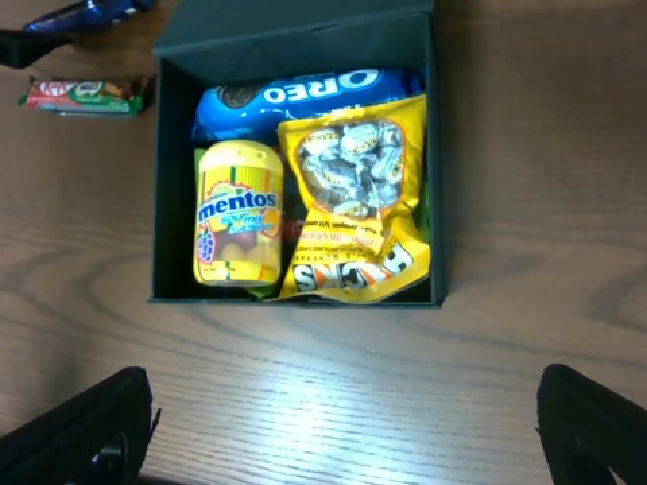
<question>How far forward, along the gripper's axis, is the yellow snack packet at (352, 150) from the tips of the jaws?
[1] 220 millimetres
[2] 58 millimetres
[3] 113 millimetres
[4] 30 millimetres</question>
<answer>1</answer>
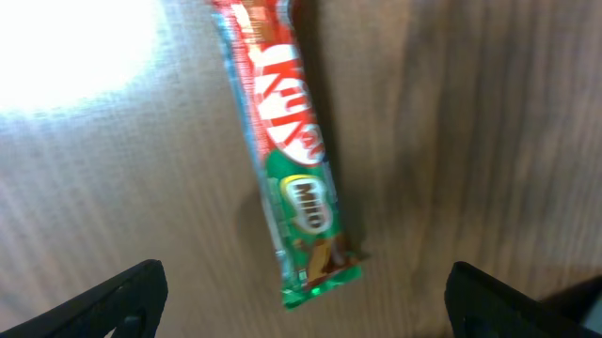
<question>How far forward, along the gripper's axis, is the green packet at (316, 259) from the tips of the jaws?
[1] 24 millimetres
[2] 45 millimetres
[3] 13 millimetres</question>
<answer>1</answer>
